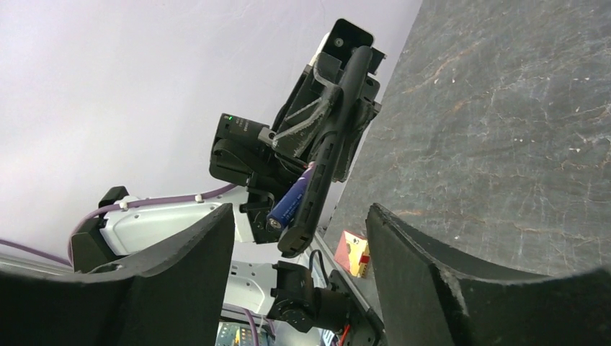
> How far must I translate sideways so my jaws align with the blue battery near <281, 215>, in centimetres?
Left: 0.9 centimeters
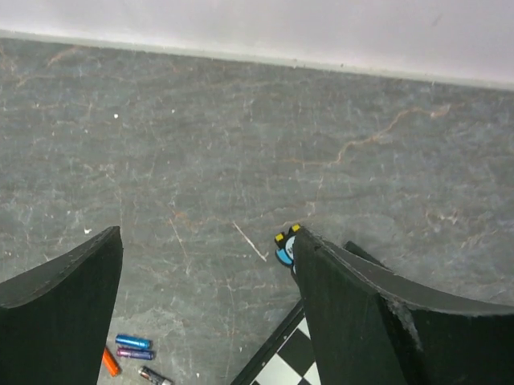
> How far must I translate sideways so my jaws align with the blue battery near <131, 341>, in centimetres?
Left: 9.5 centimeters
